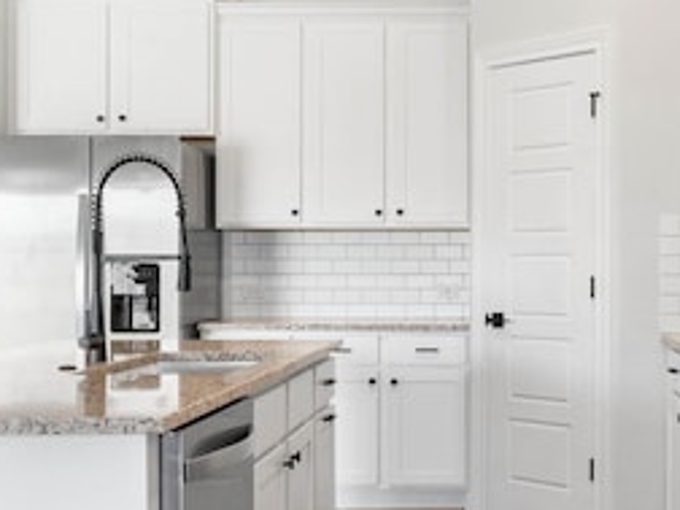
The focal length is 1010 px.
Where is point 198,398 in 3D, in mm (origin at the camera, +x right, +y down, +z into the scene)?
(-283, 296, 2168)

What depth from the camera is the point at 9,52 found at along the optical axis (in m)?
5.46

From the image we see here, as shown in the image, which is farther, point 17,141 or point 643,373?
point 17,141

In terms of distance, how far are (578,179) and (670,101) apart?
50 cm

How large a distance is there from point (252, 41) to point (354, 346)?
1626 mm

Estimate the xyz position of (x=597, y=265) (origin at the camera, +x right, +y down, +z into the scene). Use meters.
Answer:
(1.06, 0.04, 4.05)

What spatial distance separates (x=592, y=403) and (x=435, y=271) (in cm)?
152

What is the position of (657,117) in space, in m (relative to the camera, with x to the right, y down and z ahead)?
(1.29, -0.56, 3.96)

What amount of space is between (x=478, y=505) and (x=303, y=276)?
1.63m

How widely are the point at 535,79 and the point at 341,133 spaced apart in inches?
47.1

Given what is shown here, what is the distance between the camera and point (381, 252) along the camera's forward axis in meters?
5.42

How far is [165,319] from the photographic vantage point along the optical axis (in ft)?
16.1

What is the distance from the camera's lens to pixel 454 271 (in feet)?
17.6

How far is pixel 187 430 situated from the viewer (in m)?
2.09

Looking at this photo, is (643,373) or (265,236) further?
(265,236)

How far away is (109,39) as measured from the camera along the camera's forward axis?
532 cm

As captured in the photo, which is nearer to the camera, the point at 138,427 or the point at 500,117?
the point at 138,427

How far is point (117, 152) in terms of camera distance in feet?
16.3

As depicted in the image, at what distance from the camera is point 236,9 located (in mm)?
5270

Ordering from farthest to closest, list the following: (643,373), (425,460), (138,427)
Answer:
(425,460) → (643,373) → (138,427)

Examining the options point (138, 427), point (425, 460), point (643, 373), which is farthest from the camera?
point (425, 460)

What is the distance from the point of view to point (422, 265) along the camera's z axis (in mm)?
5391

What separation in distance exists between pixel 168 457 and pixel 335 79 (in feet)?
11.1
